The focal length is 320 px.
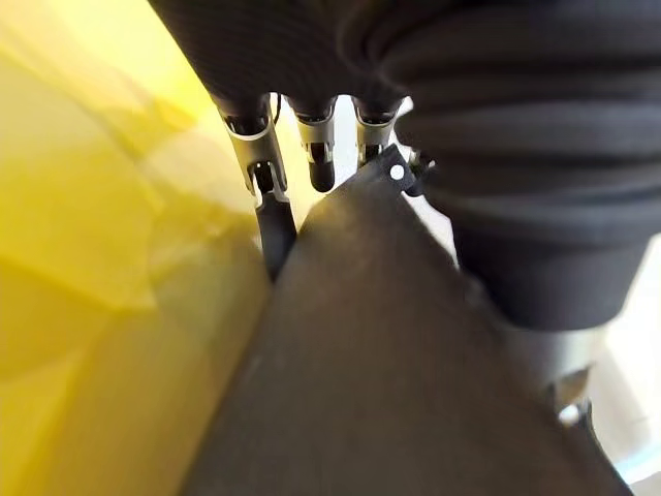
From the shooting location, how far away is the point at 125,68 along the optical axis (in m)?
0.17

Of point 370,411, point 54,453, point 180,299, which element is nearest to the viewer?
point 370,411

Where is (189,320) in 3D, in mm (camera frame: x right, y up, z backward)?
(-58, -21, -127)

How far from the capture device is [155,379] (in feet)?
0.35

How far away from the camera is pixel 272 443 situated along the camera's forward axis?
0.06 meters

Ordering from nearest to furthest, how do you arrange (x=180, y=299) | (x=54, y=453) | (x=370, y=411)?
(x=370, y=411)
(x=54, y=453)
(x=180, y=299)

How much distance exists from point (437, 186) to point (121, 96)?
0.17 m

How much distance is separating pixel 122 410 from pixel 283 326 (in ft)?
0.20

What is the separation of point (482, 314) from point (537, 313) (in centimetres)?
1.0

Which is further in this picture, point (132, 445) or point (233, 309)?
point (233, 309)

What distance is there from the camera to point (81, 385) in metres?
0.10

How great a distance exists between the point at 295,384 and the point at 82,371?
0.07 meters

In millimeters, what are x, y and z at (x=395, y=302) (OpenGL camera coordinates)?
(12, -7, -66)

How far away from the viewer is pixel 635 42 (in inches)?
1.45

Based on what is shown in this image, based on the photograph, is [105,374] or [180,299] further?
[180,299]

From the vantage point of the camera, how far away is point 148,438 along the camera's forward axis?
0.10m

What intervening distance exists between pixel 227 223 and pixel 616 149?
0.16m

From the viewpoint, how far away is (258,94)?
0.09m

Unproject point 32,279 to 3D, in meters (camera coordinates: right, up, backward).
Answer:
(-0.093, -0.004, -0.098)

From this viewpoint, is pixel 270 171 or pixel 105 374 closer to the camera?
pixel 105 374

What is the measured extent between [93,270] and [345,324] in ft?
0.32

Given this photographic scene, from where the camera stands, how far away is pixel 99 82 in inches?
5.93

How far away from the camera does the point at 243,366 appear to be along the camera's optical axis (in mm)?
83
